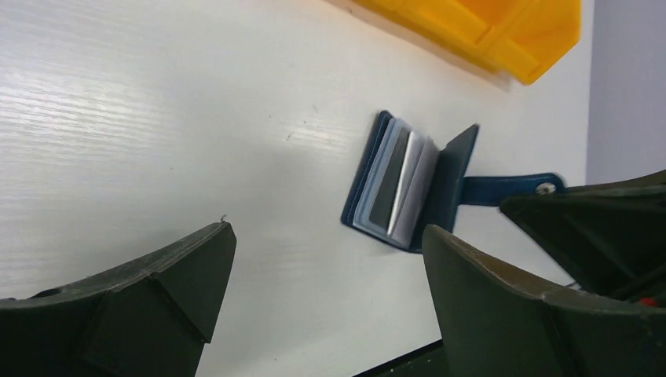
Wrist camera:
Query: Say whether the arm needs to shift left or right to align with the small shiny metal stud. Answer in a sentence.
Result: The answer is right.
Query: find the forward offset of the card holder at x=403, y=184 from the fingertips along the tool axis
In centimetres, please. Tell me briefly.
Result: 9.6 centimetres along the approach axis.
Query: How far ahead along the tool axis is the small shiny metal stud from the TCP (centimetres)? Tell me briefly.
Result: Still 5.8 centimetres.
